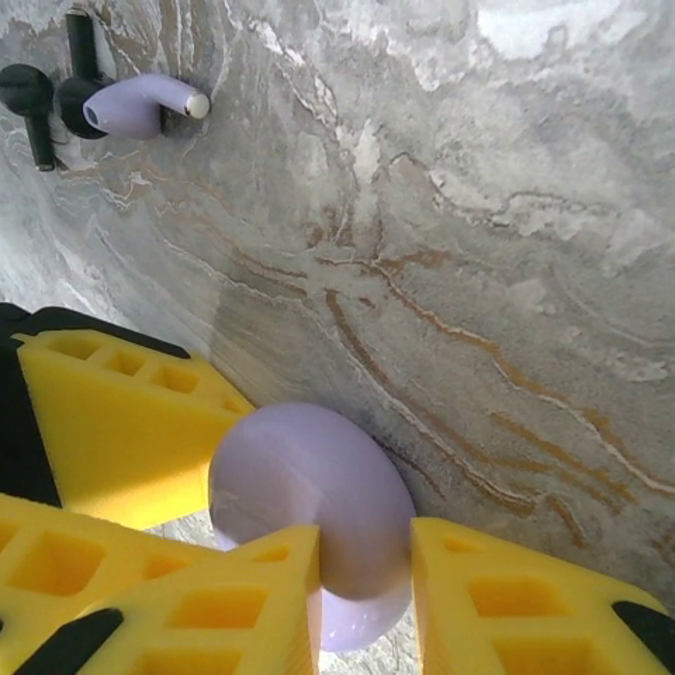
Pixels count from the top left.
- If x increases rightward in the image, is the image x of the earbuds at x=28, y=103 minus the image x of the lilac bud at x=141, y=106 positive or negative?
= negative
- If I tell a helper to swap the earbuds at x=28, y=103 with the lilac bud at x=141, y=106, in which direction would they carry the earbuds at x=28, y=103 across the image, left or right?
= right
